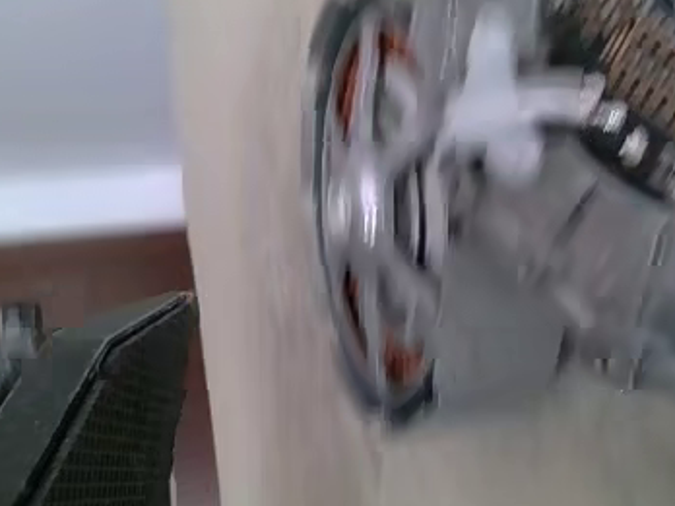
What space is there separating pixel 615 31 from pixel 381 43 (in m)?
0.093

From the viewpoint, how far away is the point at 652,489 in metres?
0.115

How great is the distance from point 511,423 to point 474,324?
0.054 meters

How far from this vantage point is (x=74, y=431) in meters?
0.069

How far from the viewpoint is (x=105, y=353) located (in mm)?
79

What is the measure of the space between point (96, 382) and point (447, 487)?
0.143 meters

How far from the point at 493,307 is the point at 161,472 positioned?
0.049 m

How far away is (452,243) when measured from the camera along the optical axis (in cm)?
11.3

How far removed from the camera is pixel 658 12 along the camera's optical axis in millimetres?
83

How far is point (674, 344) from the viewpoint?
78mm

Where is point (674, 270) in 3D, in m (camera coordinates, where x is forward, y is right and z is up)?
(0.081, 0.037, -0.002)

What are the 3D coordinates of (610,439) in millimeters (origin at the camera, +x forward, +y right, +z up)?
(125, 45, -31)

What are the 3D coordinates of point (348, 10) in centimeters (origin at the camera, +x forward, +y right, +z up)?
(18.3, 0.3, 5.8)

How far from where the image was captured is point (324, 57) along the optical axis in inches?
7.12

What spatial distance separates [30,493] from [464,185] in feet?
0.220

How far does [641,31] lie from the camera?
0.278 feet

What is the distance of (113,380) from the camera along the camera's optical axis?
77 millimetres
